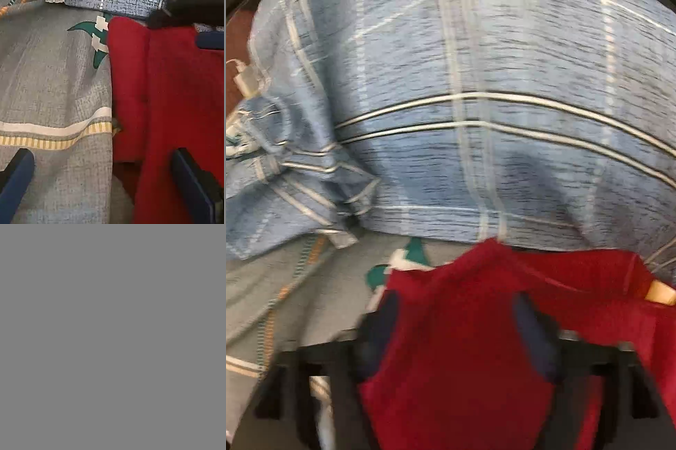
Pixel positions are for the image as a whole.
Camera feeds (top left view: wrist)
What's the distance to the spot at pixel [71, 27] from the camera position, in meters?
About 0.195 meters from the camera.
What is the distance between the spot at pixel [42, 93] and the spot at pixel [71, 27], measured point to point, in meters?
The distance is about 0.088 meters.
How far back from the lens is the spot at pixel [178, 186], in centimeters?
It's about 10.4 centimeters away.
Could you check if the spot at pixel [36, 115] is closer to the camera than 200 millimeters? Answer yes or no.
Yes.
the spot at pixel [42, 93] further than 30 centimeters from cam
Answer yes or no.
No.
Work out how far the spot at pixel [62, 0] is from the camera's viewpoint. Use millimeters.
The depth is 188 millimeters.
